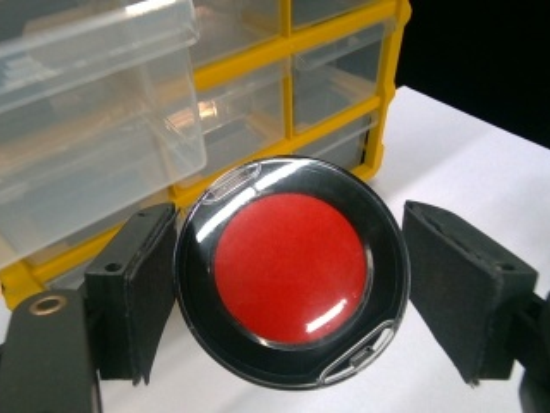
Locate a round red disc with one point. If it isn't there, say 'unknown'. (293, 265)
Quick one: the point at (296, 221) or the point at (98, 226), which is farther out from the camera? Probably the point at (98, 226).
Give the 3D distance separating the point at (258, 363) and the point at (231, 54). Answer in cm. 24.3 cm
